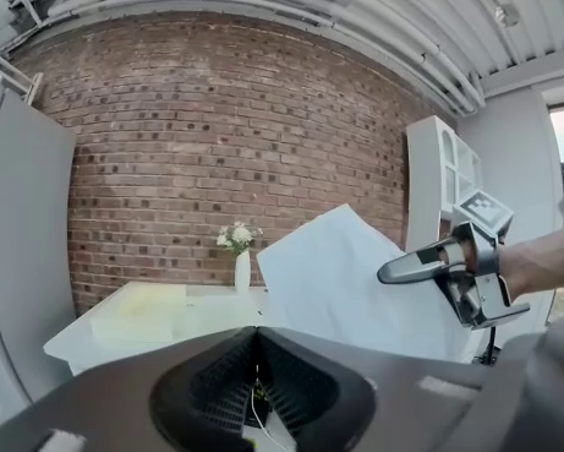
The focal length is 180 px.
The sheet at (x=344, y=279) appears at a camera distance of 241 millimetres.
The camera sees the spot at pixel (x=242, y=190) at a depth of 933 millimetres.
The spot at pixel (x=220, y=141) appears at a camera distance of 888 millimetres.
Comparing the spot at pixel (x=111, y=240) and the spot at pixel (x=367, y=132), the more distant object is the spot at pixel (x=367, y=132).
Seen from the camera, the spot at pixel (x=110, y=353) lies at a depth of 294 millimetres.
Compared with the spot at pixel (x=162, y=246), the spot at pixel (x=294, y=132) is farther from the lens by 218 millimetres.
